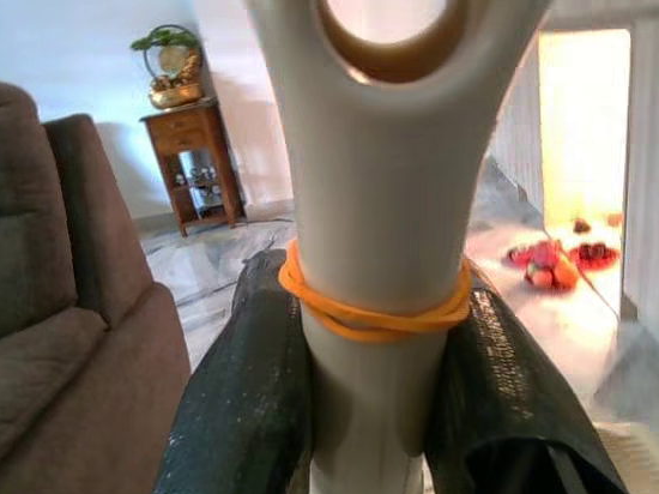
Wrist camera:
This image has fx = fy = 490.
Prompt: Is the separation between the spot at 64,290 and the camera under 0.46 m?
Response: No

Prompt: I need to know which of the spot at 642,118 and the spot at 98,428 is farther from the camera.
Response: The spot at 642,118

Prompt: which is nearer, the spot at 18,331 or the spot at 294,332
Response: The spot at 294,332

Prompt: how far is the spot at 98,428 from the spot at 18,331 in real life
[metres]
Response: About 0.204 m

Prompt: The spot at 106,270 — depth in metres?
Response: About 0.882 m

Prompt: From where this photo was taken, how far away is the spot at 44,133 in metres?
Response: About 0.834 m

